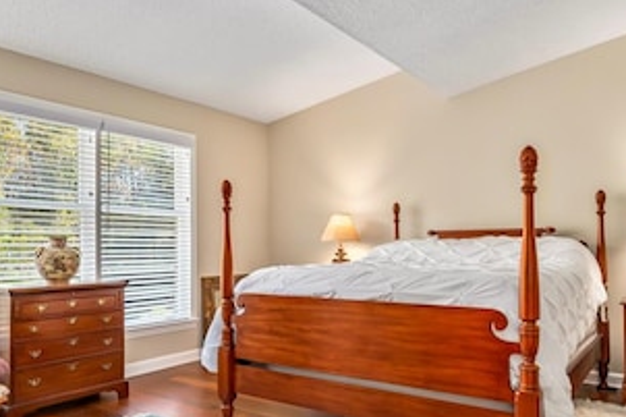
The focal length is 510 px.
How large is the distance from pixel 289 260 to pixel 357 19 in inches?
122

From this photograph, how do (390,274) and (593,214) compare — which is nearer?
(390,274)

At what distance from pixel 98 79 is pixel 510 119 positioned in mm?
3507

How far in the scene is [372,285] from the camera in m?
2.58

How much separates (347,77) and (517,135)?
1668 mm

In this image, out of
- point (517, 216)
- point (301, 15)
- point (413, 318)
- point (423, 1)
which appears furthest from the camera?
point (517, 216)

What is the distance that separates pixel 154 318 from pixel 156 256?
575mm

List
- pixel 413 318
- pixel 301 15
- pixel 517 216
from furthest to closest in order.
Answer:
pixel 517 216 → pixel 301 15 → pixel 413 318

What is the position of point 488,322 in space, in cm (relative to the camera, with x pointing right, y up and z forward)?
(75, -50, 220)

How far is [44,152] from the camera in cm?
388

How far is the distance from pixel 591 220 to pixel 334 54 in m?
2.51

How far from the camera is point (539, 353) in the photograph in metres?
2.11

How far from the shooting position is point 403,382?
2390 mm

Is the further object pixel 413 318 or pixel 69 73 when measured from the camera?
pixel 69 73

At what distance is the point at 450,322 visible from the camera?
2291 mm

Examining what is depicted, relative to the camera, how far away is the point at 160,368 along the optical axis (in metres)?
4.52

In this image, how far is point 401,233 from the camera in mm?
4991

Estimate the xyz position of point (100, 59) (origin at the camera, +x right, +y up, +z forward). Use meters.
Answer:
(-1.66, 1.14, 3.97)

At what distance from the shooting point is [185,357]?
4.81m

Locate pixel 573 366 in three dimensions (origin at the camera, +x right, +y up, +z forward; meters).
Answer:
(1.36, -0.84, 2.69)

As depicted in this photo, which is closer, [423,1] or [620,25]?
[423,1]

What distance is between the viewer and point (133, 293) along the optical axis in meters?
4.44

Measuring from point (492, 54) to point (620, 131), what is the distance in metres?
1.16
